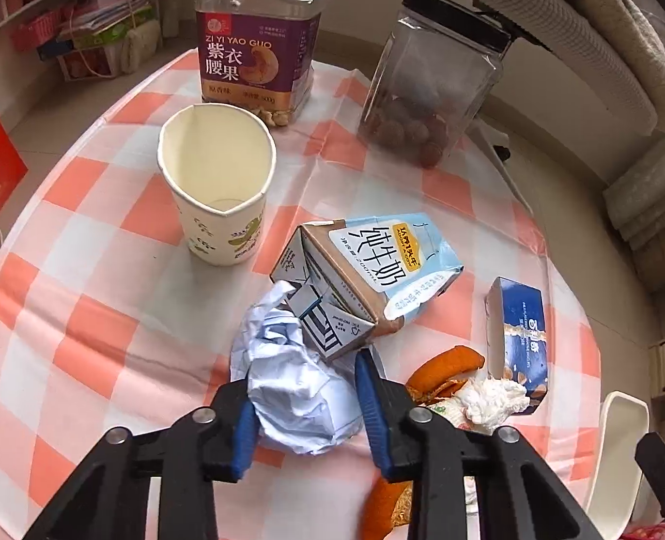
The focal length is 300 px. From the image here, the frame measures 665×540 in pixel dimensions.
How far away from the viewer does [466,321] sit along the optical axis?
0.210m

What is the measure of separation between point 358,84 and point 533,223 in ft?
0.865

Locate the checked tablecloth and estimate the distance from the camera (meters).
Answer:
(91,333), 0.144 meters

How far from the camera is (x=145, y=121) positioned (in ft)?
0.765

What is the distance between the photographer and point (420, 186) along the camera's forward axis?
0.258 meters

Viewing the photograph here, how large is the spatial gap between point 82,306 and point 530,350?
1.091ft

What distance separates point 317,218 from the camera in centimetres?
21.6

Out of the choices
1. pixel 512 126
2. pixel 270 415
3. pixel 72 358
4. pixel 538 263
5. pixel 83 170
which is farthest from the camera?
pixel 512 126

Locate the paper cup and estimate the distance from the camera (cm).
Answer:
[217,183], 16.4 cm

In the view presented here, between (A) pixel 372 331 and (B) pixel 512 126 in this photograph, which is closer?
(A) pixel 372 331

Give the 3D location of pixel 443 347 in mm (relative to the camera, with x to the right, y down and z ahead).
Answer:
(79, 54, 196)

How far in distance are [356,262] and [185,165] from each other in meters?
0.115

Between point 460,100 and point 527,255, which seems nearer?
point 460,100

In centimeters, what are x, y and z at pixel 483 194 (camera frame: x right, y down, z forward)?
(15.9, -8.0, 27.9)

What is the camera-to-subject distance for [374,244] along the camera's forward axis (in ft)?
0.430

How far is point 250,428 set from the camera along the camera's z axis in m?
0.081

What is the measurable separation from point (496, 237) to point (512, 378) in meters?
0.134

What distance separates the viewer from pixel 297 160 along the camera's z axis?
9.36 inches

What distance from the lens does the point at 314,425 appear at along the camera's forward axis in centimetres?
9.1

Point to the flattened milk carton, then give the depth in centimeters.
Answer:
(358, 281), 11.1 centimeters

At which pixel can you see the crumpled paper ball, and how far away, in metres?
[292, 381], 0.091 metres
